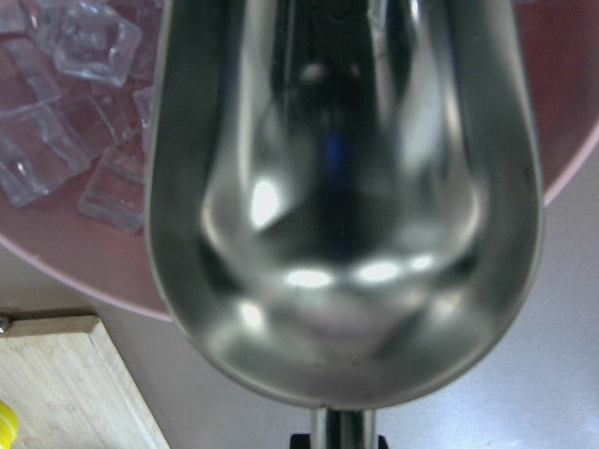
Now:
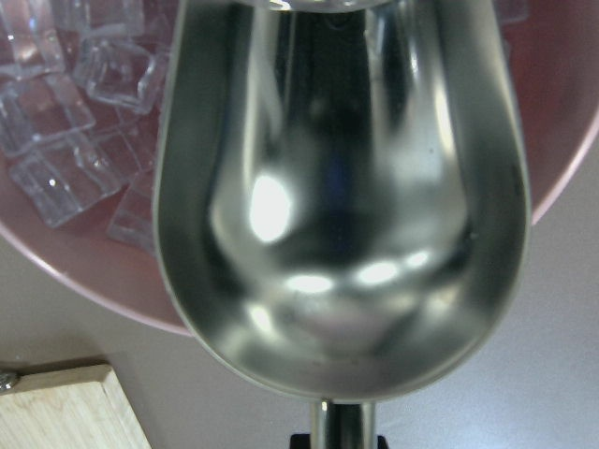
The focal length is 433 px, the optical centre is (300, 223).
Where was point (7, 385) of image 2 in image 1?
[1, 329]
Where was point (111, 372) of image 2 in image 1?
[99, 323]
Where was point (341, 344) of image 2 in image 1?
moved
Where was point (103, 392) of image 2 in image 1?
[90, 342]
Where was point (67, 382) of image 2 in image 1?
[56, 330]
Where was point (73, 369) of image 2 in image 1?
[62, 318]
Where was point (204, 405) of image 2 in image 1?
[189, 358]
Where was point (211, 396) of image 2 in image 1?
[196, 350]
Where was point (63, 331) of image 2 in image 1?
[51, 282]
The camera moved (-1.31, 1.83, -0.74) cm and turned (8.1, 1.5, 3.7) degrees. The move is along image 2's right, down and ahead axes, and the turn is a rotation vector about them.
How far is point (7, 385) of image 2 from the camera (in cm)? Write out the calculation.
In image 1: (1, 329)
Lens distortion: small
Corrected for the turn = (1, 329) rotated by (-8.1, -1.5, -3.7) degrees = (-22, 421)
Parallax in y = 421 - 385 = 36 px
Pixels from centre = 421 - 223 = 198 px
Depth = (focal length * move down - pixels from centre * move ahead) / parallax = (433 * 1.83 - 198 * (-0.74)) / 36 = (792.39 - (-146.52)) / 36 = 938.91 / 36 = 26.1 cm
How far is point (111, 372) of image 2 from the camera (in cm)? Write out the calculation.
In image 1: (99, 323)
Lens distortion: small
Corrected for the turn = (99, 323) rotated by (-8.1, -1.5, -3.7) degrees = (85, 406)
Parallax in y = 406 - 372 = 34 px
Pixels from centre = 406 - 223 = 183 px
Depth = (focal length * move down - pixels from centre * move ahead) / parallax = (433 * 1.83 - 183 * (-0.74)) / 34 = (792.39 - (-135.42)) / 34 = 927.81 / 34 = 27.3 cm
